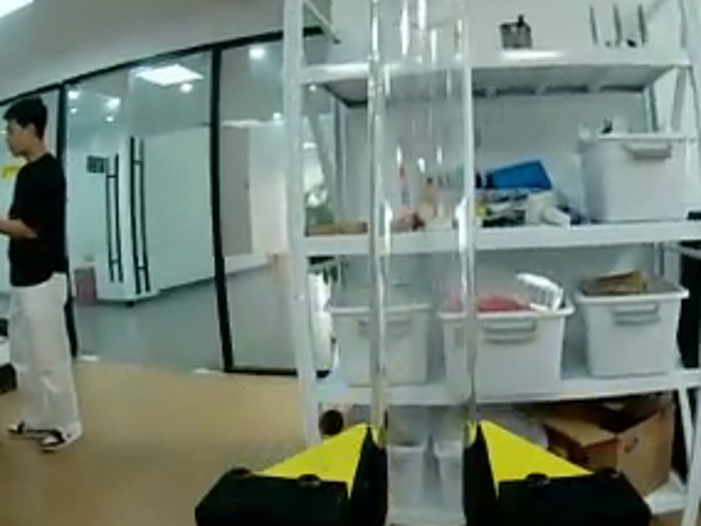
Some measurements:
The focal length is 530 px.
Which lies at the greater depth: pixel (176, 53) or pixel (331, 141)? Pixel (176, 53)
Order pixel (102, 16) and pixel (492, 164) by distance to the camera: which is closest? Pixel (492, 164)
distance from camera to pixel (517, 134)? Roughly 169 centimeters
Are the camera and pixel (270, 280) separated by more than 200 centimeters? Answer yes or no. Yes
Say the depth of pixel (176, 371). Roughly 365 centimeters
